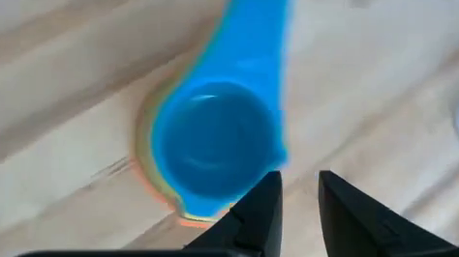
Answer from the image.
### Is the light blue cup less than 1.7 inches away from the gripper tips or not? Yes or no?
No.

